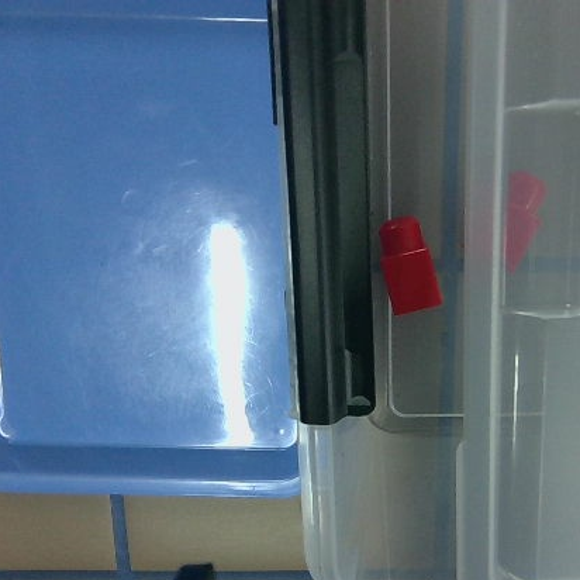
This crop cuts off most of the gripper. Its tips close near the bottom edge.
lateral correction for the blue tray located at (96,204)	left
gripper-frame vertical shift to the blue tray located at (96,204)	up 11.5cm
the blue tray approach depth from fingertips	27.8cm
